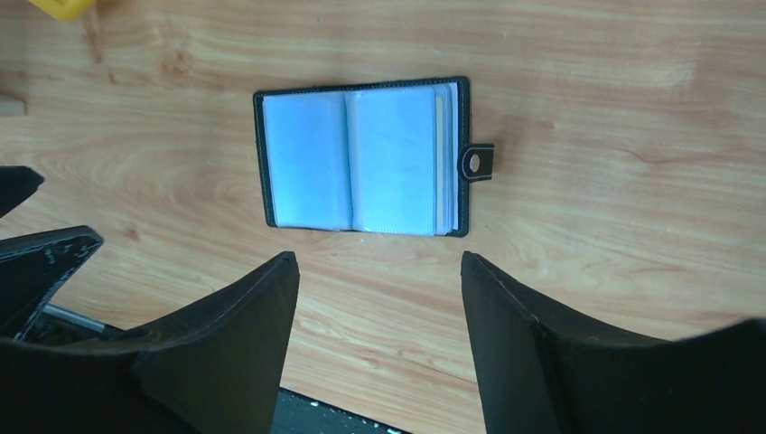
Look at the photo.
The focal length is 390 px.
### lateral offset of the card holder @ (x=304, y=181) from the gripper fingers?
About 48 millimeters left, I think.

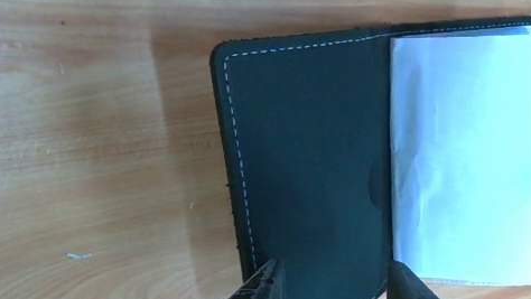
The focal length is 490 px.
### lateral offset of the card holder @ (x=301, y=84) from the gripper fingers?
About 10 millimeters left, I think.

